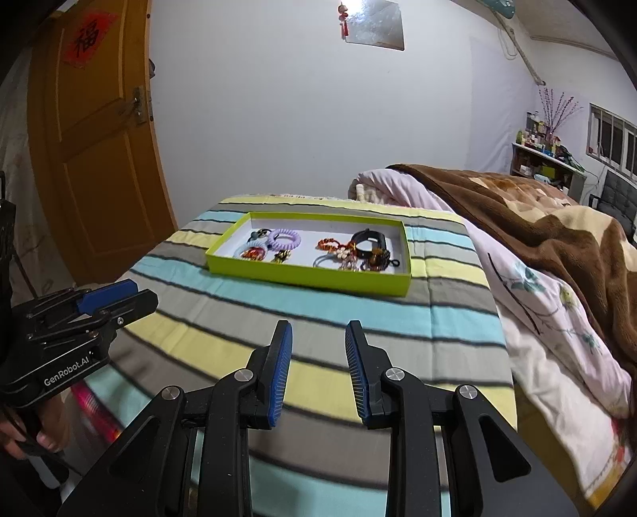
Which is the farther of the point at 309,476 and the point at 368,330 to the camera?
the point at 368,330

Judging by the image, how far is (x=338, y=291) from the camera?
30.2 cm

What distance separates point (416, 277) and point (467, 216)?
0.41 metres

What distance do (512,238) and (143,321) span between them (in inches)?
31.47

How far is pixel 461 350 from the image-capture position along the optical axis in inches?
8.36

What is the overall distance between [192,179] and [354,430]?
4.816 feet

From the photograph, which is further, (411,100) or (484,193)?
(411,100)

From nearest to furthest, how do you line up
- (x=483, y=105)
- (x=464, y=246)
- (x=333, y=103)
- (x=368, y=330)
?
(x=368, y=330) < (x=464, y=246) < (x=333, y=103) < (x=483, y=105)

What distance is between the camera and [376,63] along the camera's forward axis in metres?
1.04

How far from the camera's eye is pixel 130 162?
2.638 ft

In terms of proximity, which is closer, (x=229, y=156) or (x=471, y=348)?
(x=471, y=348)

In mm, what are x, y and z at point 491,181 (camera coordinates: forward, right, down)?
(740, 689, -336)

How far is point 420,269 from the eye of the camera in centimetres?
32.7

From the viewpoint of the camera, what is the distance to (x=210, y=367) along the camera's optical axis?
0.702 feet

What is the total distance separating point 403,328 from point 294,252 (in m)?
0.20

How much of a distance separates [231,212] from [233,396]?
52.0cm

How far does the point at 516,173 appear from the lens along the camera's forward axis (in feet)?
5.24

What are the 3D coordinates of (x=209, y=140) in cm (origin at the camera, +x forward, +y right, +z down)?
(114.2, -59.7, -70.2)

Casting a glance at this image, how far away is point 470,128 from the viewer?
1.38 m

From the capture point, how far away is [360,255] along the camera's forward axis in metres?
0.35

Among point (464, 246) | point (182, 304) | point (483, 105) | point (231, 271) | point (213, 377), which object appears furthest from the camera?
point (483, 105)

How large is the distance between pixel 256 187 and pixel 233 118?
1.445ft

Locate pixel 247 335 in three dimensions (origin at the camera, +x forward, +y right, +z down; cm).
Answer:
(25.0, -7.5, 7.3)
